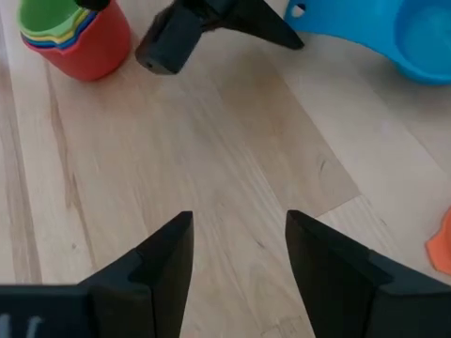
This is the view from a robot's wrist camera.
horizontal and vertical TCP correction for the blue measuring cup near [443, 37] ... right 6 inches, then up 3 inches
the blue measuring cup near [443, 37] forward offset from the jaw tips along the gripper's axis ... 5 inches
